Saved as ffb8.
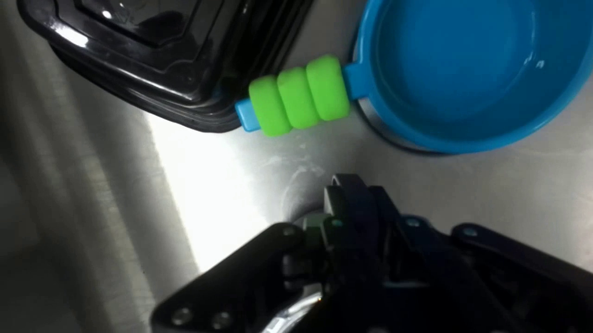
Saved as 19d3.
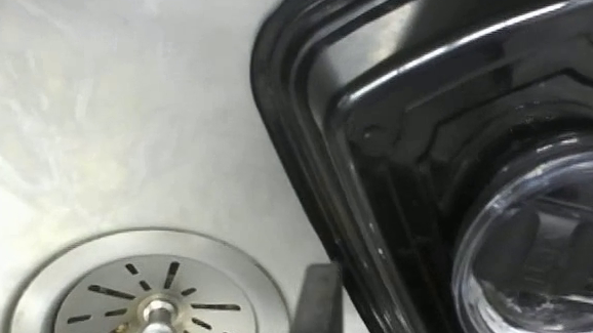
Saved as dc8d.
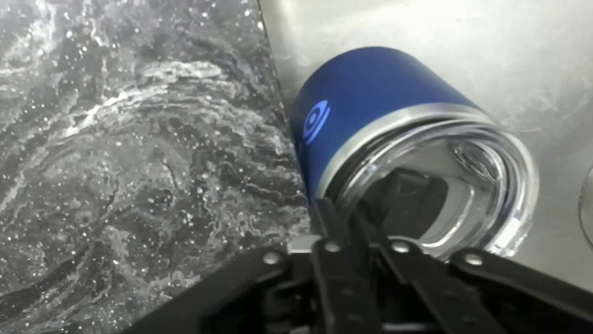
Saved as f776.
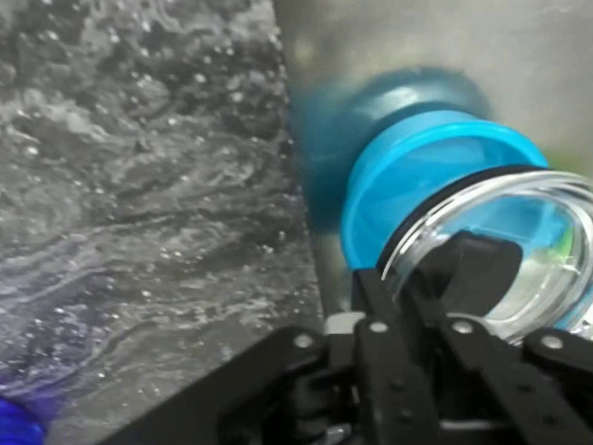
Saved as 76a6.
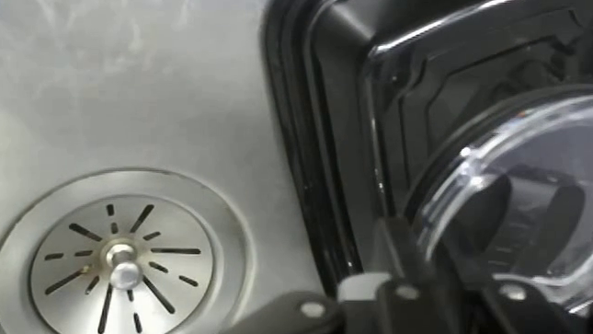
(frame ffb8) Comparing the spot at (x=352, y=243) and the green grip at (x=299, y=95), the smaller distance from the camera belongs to the spot at (x=352, y=243).
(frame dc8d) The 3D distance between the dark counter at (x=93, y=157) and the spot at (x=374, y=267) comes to 14 cm.
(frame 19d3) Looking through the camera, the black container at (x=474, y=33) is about 21 cm away.
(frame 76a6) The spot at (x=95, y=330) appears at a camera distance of 31 cm.
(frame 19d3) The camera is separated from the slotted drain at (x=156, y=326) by 32 cm.
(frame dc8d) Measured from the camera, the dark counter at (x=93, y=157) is 19 cm away.
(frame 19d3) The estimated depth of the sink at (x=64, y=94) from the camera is 27 cm.
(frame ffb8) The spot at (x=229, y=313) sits 9 cm from the camera.
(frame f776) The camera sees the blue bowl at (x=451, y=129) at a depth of 27 cm.
